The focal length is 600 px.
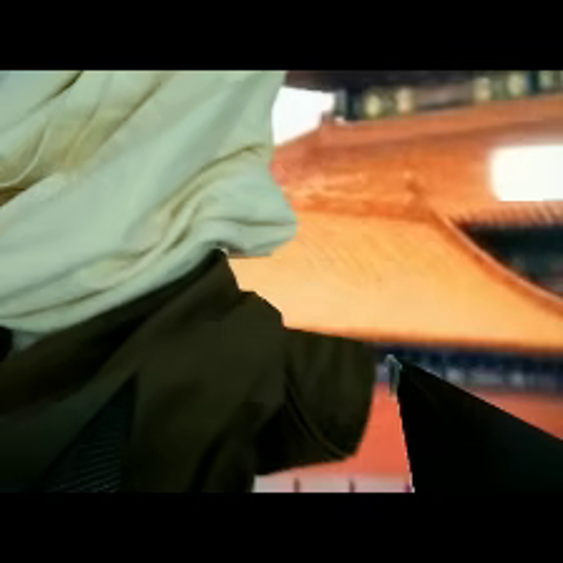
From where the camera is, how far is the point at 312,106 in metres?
0.329
